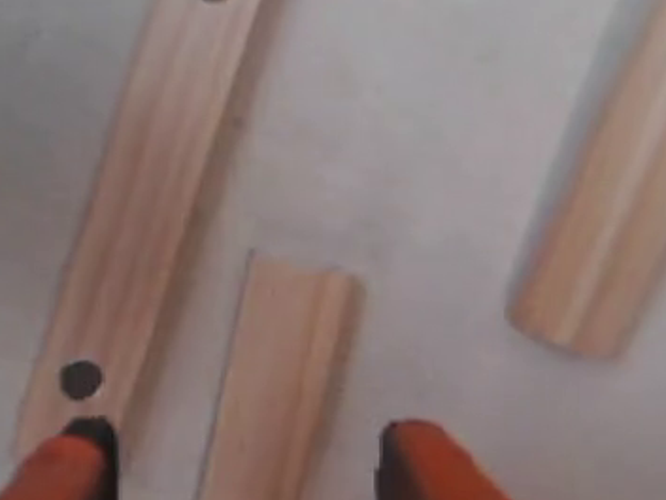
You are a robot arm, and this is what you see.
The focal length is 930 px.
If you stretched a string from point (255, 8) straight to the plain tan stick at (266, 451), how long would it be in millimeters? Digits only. 78
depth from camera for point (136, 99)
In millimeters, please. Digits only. 157
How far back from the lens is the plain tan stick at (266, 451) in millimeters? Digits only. 168
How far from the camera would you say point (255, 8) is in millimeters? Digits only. 156
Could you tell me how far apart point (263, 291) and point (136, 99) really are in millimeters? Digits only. 40
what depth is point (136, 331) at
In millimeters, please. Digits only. 163
